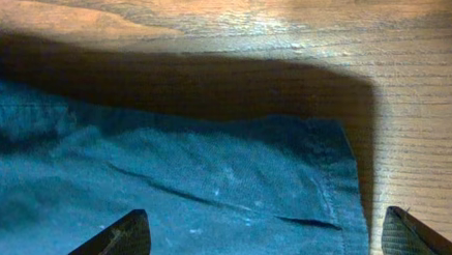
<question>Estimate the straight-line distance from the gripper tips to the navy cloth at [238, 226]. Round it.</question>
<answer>10 centimetres.</answer>
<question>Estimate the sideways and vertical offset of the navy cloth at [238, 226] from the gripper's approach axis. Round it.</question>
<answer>Left by 1 centimetre and down by 6 centimetres.</answer>
